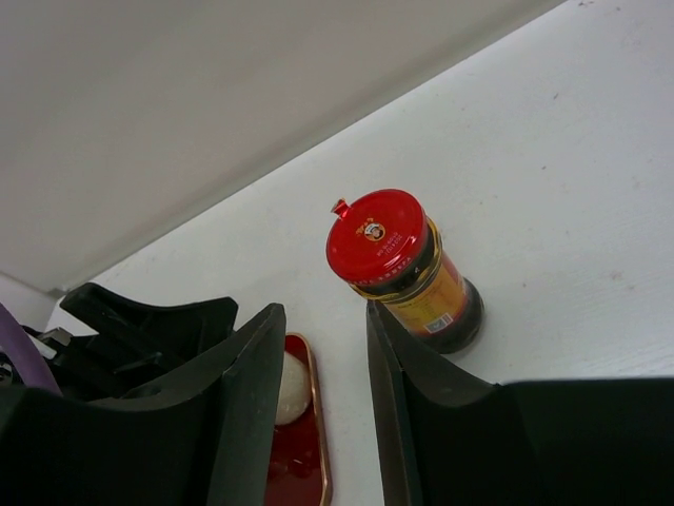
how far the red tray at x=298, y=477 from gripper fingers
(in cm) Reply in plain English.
Measured from the fingertips, the red tray is 24.9 cm away.
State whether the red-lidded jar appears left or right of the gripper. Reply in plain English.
In the photo, the red-lidded jar is found to the right of the gripper.
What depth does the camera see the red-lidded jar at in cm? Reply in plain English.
From the viewpoint of this photo, the red-lidded jar is 23.8 cm away.
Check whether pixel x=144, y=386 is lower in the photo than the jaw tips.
Yes.
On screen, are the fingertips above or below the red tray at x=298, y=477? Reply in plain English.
The fingertips appear above the red tray at x=298, y=477 in the frame.
